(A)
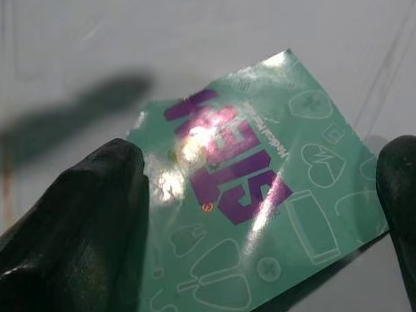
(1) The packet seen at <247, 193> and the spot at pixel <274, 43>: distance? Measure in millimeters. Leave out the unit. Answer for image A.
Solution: 64
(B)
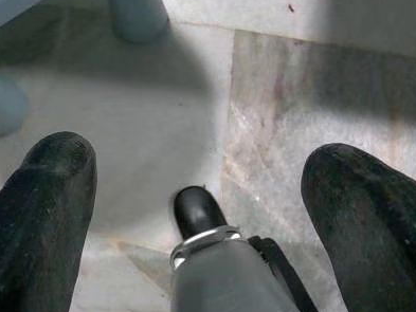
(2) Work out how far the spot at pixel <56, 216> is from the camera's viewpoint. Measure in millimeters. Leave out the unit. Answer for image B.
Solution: 69
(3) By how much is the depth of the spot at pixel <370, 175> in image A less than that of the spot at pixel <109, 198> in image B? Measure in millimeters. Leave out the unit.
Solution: 557
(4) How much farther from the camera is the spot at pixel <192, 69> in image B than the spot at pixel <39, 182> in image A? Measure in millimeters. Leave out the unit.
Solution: 566
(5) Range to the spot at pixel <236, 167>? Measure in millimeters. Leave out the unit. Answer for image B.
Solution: 671
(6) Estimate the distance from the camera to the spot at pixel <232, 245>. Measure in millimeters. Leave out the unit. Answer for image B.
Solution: 306
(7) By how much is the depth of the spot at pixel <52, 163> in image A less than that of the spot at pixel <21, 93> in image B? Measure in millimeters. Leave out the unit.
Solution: 518
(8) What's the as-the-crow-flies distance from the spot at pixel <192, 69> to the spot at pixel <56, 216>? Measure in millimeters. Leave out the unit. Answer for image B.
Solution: 625
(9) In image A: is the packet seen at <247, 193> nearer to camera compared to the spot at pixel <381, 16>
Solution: yes
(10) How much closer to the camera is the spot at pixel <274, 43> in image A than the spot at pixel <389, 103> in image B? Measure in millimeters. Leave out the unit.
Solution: 580
